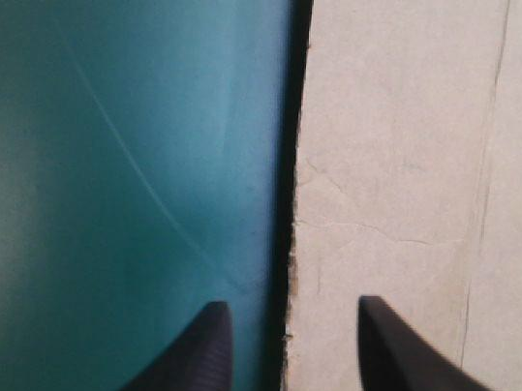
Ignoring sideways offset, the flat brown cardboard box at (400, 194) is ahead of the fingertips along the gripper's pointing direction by 11.0 centimeters.
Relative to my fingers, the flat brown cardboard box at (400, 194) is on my right.
